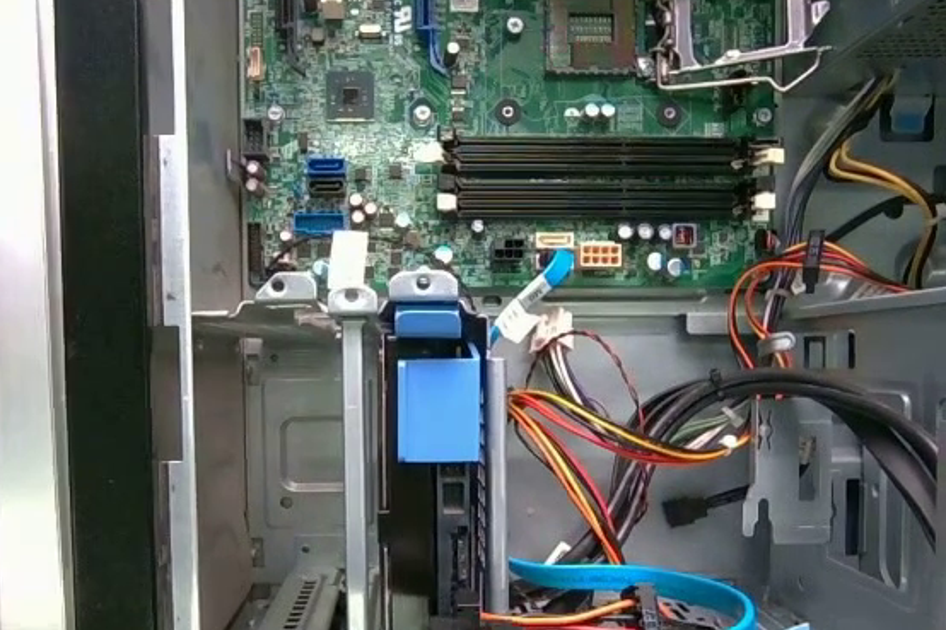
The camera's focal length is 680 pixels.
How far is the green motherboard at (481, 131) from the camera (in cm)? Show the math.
Actual size ≈ 24.1 cm
Edges: (245, 131), (772, 131)
Size in pixels = 772 − 245 = 527 px
Distance from the camera = focal length × actual size ÷ size in pixels = 680 × 24.1 ÷ 527 = 31.1 cm
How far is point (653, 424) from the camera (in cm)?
28.1
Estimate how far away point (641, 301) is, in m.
0.32
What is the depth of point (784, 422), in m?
0.28
